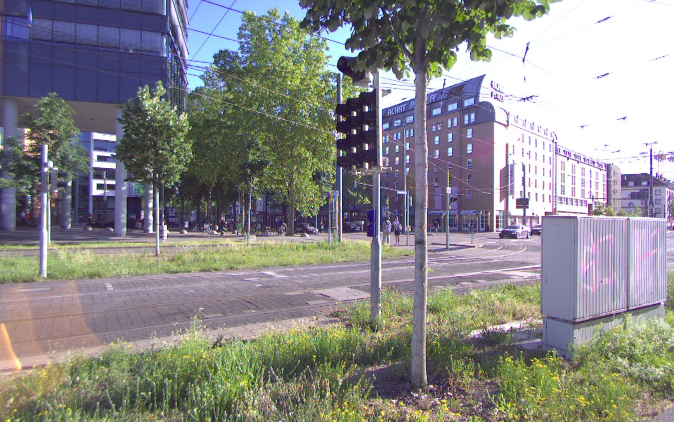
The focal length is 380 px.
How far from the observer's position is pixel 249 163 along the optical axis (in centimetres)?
2754

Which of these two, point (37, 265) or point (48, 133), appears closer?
point (37, 265)

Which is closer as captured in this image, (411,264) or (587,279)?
(587,279)

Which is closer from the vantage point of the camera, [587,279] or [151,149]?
[587,279]

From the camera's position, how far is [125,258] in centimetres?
1259

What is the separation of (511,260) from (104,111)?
107 feet

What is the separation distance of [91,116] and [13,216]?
1040cm

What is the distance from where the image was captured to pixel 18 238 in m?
23.7

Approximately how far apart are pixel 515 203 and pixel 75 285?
2838 inches

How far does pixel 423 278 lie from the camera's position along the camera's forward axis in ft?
34.7

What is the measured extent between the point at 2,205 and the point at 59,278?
80.5 feet

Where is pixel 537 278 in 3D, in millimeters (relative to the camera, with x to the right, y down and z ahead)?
(2247, 727, 4337)

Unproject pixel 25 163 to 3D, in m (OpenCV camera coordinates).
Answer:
(-17.11, -2.53, 20.51)

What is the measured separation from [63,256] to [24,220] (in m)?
27.2

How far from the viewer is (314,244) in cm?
1986

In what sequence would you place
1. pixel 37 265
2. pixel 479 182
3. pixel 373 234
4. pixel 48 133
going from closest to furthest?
pixel 373 234, pixel 37 265, pixel 48 133, pixel 479 182

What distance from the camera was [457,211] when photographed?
7500 cm

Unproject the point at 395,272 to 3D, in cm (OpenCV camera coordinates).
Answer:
(178, 178, 1158)

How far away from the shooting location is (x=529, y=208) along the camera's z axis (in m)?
71.1

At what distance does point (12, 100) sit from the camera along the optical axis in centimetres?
2756

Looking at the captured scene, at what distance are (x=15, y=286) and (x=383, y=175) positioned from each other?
70.5 meters

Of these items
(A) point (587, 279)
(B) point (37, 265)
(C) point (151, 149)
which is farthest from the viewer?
(C) point (151, 149)

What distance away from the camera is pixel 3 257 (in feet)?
37.7
